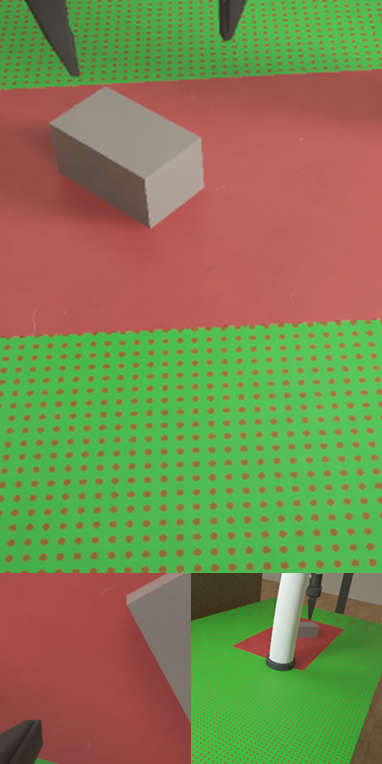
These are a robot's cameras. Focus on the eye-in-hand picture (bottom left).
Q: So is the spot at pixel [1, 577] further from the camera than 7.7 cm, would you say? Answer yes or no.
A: yes
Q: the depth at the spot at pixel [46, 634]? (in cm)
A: 19.5 cm.
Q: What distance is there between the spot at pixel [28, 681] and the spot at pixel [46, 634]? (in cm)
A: Around 3.5 cm.
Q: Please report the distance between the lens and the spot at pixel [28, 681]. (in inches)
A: 8.1 in.
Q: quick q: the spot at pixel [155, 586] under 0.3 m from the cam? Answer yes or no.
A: yes
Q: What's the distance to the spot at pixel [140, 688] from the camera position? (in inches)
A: The depth is 7.9 in.
